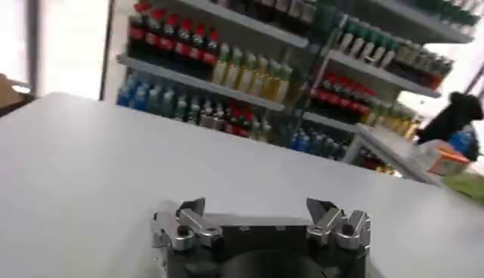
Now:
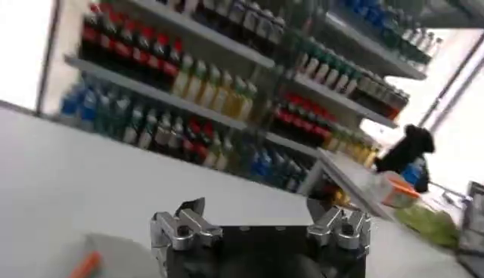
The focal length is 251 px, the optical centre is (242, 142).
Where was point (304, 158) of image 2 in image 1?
[341, 134]
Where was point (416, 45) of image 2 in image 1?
[460, 6]
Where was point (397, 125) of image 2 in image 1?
[439, 94]
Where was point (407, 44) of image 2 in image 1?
[450, 6]
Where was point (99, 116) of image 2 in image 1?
[148, 107]
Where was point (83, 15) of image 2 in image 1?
[130, 17]
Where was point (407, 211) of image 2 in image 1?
[456, 177]
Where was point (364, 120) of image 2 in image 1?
[403, 92]
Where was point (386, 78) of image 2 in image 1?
[426, 46]
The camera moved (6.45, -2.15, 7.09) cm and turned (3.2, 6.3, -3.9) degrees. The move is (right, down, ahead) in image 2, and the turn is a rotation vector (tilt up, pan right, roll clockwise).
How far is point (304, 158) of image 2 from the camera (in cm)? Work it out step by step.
Same point in image 1: (341, 134)
Lens distortion: small
With the camera's turn undone = (341, 134) rotated by (-3.2, -6.3, 3.9) degrees = (310, 154)
Disparity in x = 310 - 304 = 6 px, too small to triangulate
Depth: about 171.6 cm
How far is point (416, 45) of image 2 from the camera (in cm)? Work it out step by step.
Same point in image 1: (460, 6)
Lens distortion: small
With the camera's turn undone = (460, 6) rotated by (-3.2, -6.3, 3.9) degrees = (418, 46)
Disparity in x = 418 - 416 = 2 px, too small to triangulate
Depth: about 152.1 cm
